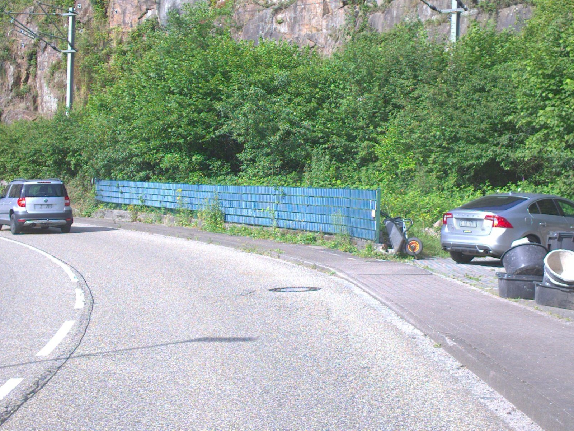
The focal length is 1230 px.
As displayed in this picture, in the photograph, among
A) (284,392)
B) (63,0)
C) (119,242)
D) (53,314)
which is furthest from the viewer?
(63,0)

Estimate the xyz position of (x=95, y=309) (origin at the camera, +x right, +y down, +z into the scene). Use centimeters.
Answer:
(-247, 121, 1587)

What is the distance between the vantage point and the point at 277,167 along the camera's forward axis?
119 feet

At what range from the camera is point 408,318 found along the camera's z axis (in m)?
14.7

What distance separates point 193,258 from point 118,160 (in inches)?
760

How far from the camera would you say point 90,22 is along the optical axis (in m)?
65.5

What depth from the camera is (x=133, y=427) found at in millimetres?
8083

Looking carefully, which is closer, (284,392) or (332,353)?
(284,392)

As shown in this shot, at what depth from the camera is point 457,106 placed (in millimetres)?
34078

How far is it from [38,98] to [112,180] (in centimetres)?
2365

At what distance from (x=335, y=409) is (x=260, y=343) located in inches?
152

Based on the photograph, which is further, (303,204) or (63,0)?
(63,0)

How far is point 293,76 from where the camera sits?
35.7 m

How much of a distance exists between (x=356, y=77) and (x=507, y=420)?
30.5m

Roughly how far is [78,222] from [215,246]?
803cm

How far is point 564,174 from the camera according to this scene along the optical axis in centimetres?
3149

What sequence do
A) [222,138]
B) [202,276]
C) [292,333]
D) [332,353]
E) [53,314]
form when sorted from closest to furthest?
1. [332,353]
2. [292,333]
3. [53,314]
4. [202,276]
5. [222,138]

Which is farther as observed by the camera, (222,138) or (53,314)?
(222,138)

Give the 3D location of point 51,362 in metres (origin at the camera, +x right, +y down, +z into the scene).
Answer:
(-2.12, 1.31, 11.03)

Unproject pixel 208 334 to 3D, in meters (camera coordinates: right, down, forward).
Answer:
(-0.82, 1.25, 12.95)

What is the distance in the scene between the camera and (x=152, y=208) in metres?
41.8

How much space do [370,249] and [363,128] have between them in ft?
39.8

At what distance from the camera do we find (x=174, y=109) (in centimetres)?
4153
